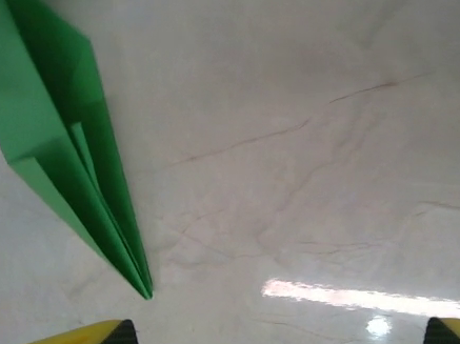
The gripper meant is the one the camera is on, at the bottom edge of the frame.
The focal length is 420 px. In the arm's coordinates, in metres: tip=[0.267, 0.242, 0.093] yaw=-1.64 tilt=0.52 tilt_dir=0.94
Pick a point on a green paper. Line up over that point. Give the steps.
Green paper: pixel (27, 64)
Spot straight below the gripper: (370, 236)
Error right in the image ≈ -0.172 m
Error up in the image ≈ 0.074 m
Image right, in the arm's axes = (cos(yaw), sin(yaw)) = (cos(-1.64), sin(-1.64)) = (-0.069, -0.998)
Image up, in the arm's axes = (-sin(yaw), cos(yaw)) = (0.998, -0.069)
Move = error right * image right + error up * image up = -0.172 * (-0.069, -0.998) + 0.074 * (0.998, -0.069) = (0.086, 0.167) m
Target = tip + move = (0.267, 0.242) + (0.086, 0.167) = (0.353, 0.409) m
Distance to move = sqrt(0.086^2 + 0.167^2) = 0.188 m
Lined up to begin with (within 0.02 m)? 0.188 >= 0.02, so no
